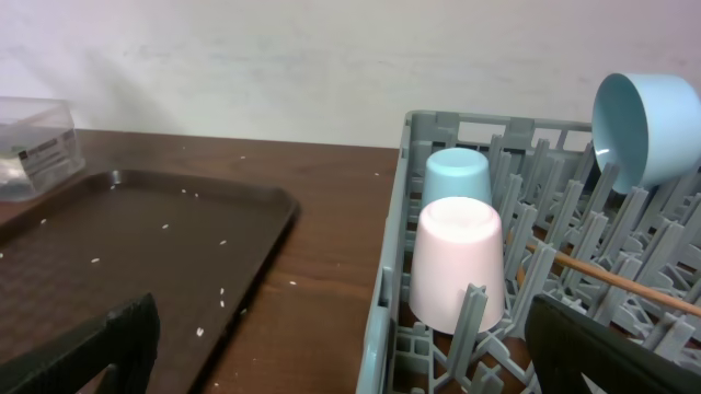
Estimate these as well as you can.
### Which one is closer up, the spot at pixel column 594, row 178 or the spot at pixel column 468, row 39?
the spot at pixel column 594, row 178

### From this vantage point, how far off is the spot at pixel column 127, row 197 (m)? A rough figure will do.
0.46 metres

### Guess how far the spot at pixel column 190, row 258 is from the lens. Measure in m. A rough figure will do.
0.36 metres

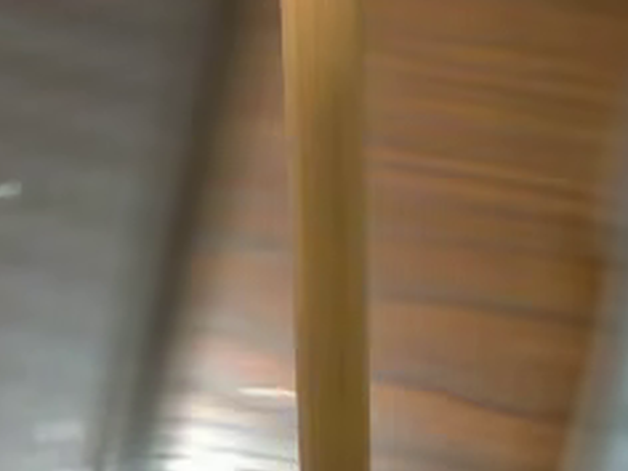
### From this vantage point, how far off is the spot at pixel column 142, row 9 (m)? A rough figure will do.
0.24 metres

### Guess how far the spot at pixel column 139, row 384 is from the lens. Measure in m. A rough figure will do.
0.25 metres

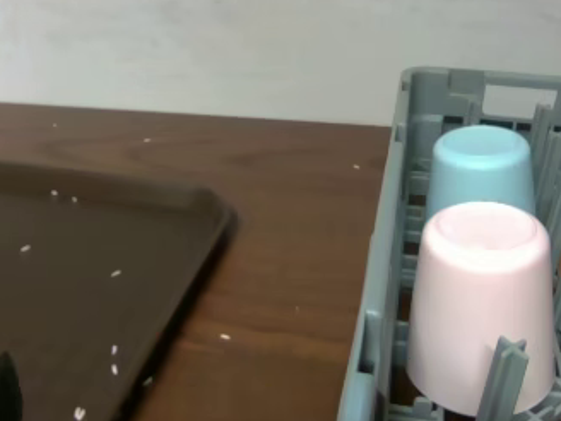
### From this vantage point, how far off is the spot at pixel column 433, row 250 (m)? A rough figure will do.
0.25 metres

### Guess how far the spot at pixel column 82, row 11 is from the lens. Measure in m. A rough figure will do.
0.60 metres

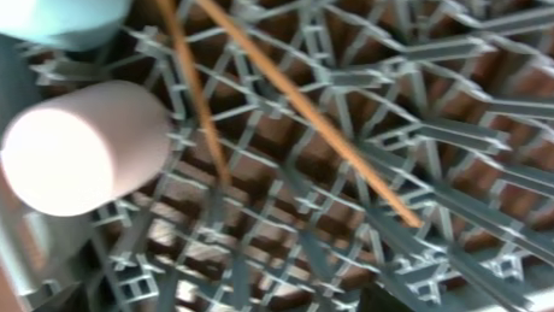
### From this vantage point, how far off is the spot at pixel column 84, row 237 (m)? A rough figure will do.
0.26 metres

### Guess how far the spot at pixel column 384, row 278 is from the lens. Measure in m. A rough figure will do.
0.30 metres

